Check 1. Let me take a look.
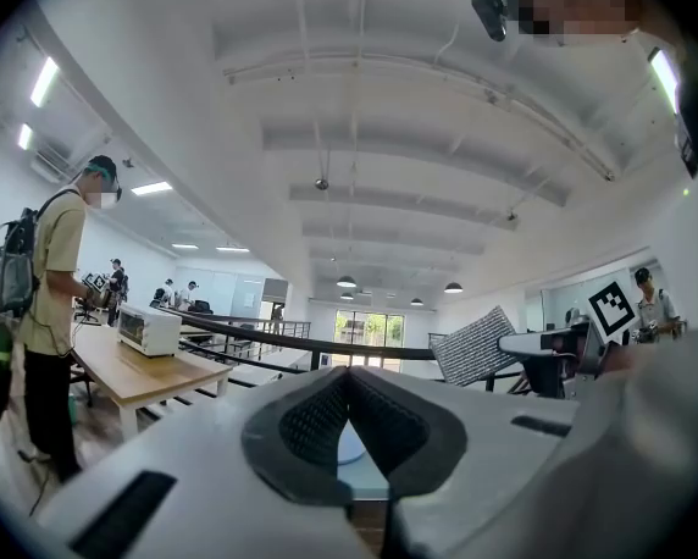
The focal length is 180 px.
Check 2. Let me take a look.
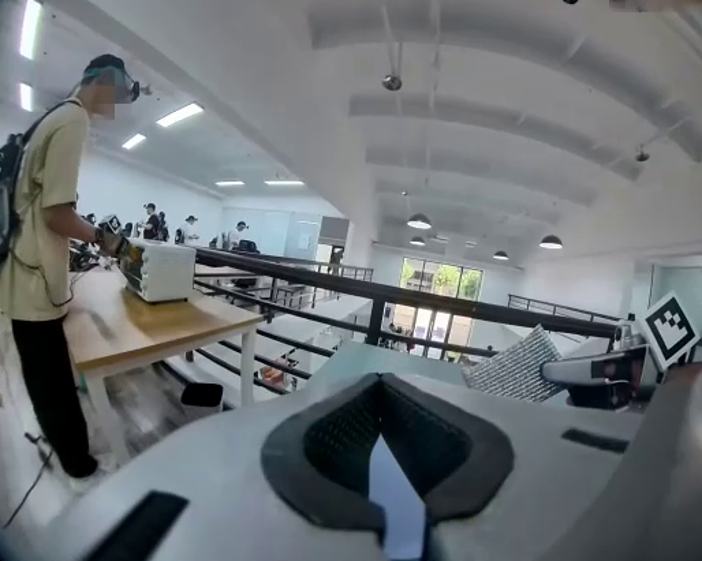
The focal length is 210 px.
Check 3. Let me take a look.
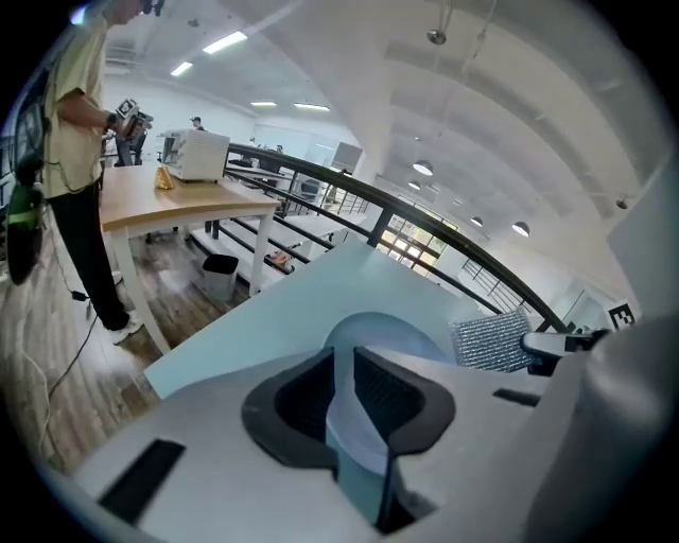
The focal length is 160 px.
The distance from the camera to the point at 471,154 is 3.1 meters.
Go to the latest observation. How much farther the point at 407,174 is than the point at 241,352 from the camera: 5.5 meters.
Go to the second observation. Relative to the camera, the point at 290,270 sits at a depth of 1.1 meters.
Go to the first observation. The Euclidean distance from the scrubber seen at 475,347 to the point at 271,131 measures 3.4 meters.
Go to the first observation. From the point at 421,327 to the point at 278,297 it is 5.8 meters.
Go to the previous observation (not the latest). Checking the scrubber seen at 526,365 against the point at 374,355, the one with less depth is the scrubber seen at 526,365.
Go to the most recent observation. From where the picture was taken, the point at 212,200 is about 0.5 meters away.
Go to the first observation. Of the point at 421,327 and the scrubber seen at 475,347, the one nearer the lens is the scrubber seen at 475,347.
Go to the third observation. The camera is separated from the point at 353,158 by 4.6 meters.
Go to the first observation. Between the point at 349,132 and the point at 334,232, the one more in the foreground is the point at 349,132.
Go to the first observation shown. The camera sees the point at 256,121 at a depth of 2.0 meters.
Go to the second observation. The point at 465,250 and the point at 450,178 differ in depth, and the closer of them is the point at 450,178.
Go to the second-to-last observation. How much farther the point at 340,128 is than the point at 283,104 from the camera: 1.2 meters.
